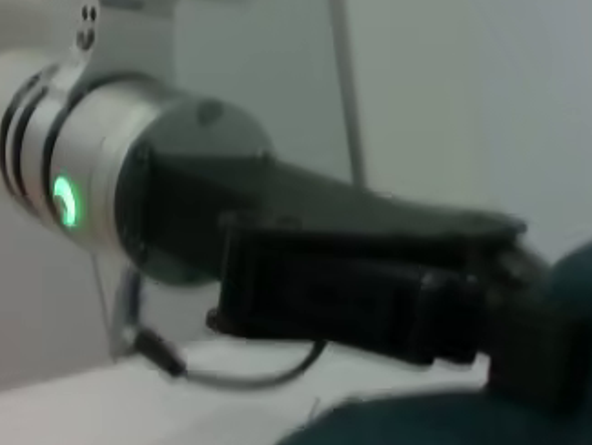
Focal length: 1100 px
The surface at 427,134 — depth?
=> ~102.7 centimetres.
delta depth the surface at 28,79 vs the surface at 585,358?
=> ~16.5 centimetres.
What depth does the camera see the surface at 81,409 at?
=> ~68.3 centimetres.
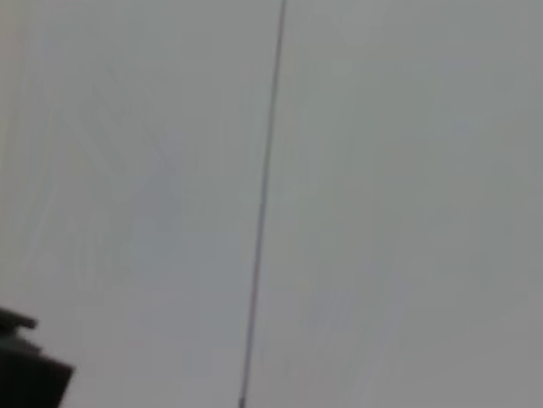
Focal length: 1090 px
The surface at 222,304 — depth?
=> ~65.9 centimetres.
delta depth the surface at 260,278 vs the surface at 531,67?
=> ~13.2 centimetres.
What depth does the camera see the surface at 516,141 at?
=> ~50.8 centimetres.
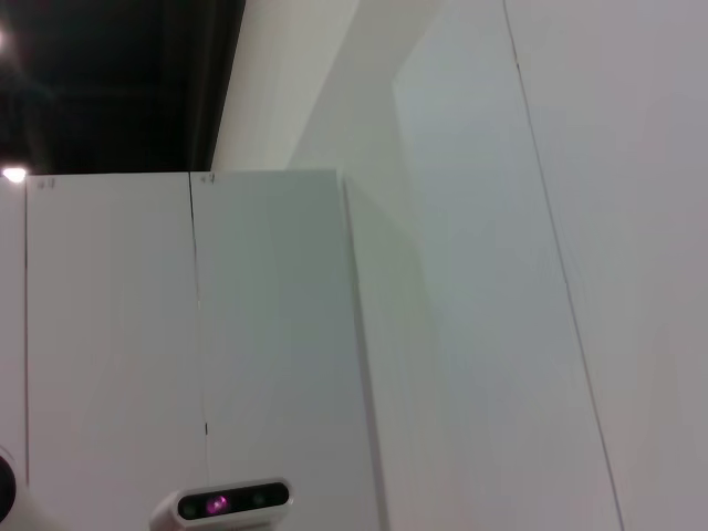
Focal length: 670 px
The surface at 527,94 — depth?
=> ~81.6 centimetres.
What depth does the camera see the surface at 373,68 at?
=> ~124.1 centimetres.
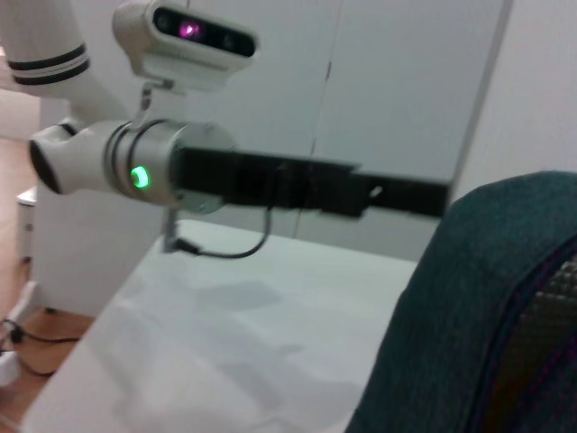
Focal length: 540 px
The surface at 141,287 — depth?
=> ~47.5 centimetres.
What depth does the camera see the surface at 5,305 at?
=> ~187.5 centimetres.
